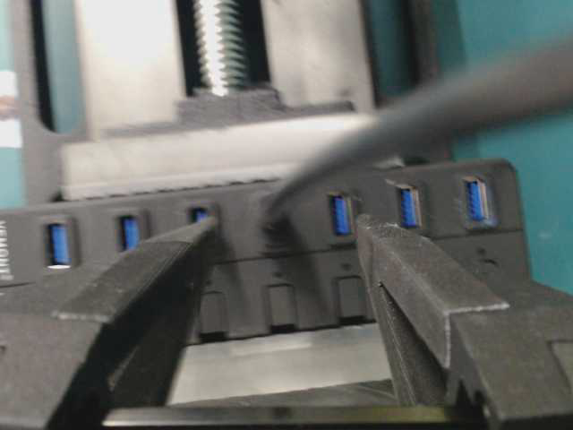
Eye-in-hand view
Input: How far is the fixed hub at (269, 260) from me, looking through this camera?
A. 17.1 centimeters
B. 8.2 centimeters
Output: A. 17.1 centimeters
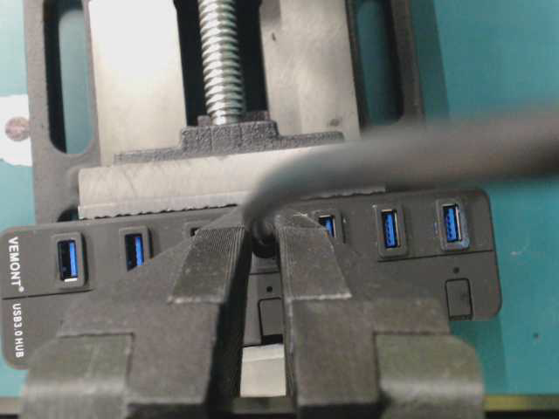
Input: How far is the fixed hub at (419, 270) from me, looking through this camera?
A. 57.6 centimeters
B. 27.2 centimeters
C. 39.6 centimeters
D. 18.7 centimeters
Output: D. 18.7 centimeters
